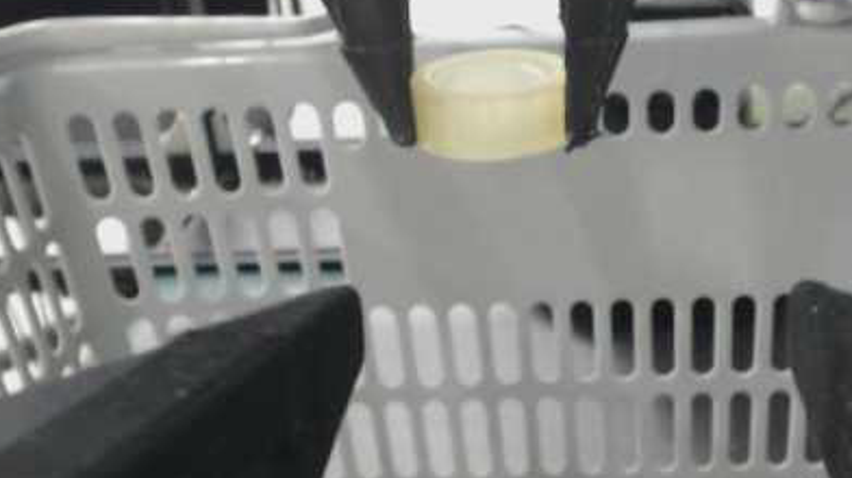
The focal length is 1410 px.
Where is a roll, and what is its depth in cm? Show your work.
Pixel: (490, 103)
Edge pixels: (416, 104), (561, 104)
Apparent size = 561 - 416 = 145 px
True size ~ 2.9 cm
Distance = focal length * true size / apparent size = 1410 * 2.9 / 145 = 28.2 cm
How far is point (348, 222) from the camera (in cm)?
39.0
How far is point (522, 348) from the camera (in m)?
0.394
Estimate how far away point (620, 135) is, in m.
0.372
